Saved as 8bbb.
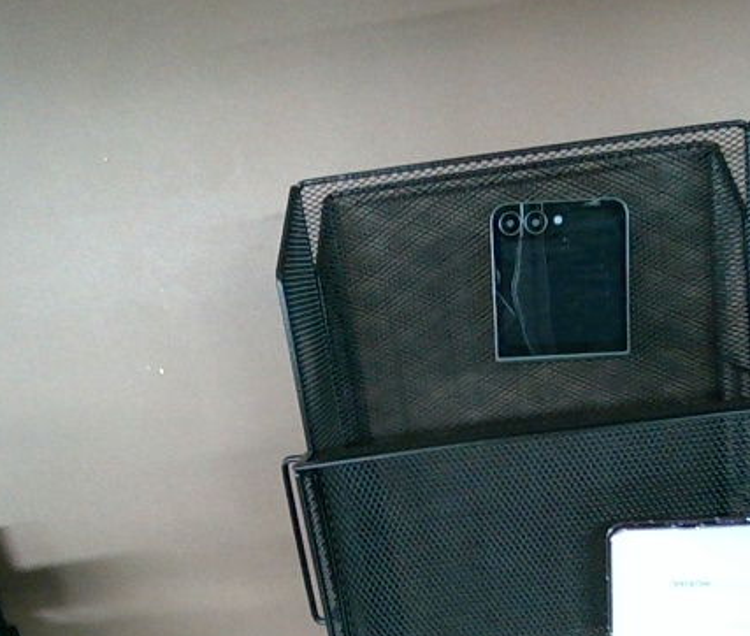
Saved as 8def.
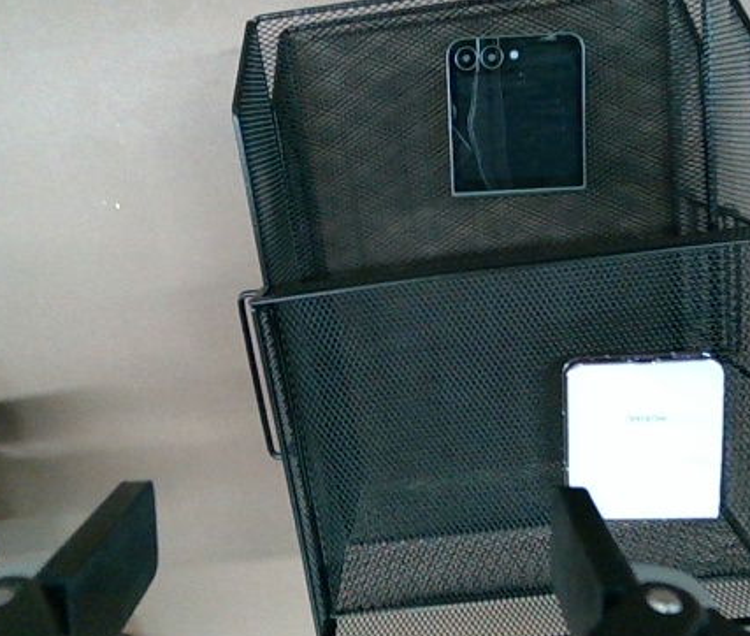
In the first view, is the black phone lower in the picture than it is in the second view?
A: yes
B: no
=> A
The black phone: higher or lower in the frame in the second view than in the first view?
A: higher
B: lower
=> A
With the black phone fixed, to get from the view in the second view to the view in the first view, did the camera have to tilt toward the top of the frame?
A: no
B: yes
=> B
